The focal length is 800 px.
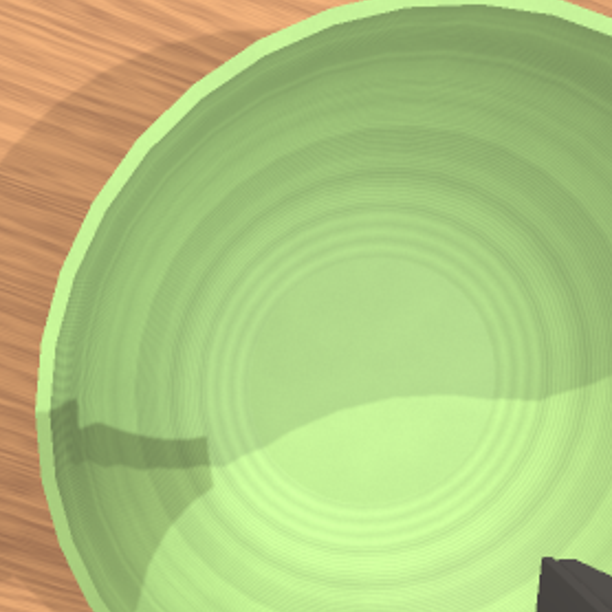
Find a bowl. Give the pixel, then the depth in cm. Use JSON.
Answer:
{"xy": [421, 373], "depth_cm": 22.8}

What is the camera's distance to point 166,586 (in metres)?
0.189

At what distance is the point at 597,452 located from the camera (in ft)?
0.738

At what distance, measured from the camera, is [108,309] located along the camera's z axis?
182 millimetres

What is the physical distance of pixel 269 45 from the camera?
0.536 feet

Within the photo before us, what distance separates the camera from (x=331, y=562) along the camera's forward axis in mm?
222

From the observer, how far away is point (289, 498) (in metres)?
0.223

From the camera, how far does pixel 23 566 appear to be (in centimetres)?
21.4
